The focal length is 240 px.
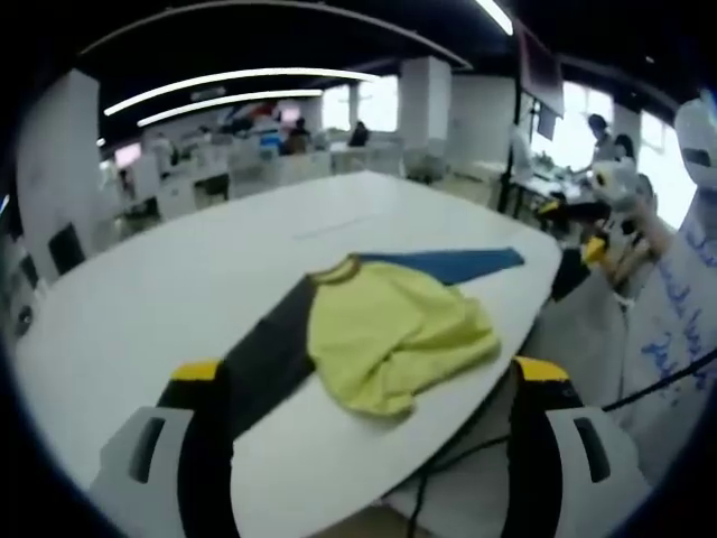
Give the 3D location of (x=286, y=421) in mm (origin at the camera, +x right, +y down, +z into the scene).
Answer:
(-101, 197, 234)

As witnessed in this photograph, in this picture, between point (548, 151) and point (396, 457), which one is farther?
point (548, 151)

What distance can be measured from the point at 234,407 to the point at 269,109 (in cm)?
676.5

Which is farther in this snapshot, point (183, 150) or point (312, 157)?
point (183, 150)

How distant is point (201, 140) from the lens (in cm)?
428.7

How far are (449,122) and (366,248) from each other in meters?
5.136

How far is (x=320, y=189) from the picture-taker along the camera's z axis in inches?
41.24

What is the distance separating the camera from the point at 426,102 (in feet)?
11.531

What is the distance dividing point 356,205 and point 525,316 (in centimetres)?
67.1

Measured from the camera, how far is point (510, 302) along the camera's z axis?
42.6 cm

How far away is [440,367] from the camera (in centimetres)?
29.5

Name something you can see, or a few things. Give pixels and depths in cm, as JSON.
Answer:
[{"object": "single shirt", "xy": [387, 325], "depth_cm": 37.5}, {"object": "white worktop", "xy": [168, 291], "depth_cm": 41.5}]

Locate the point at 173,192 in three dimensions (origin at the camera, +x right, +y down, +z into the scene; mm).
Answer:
(-1806, -650, 1585)

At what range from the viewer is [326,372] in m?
0.294

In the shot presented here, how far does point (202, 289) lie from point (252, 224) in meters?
0.341

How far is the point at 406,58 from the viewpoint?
3362mm

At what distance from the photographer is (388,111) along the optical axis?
454.4 centimetres

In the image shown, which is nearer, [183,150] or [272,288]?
[272,288]
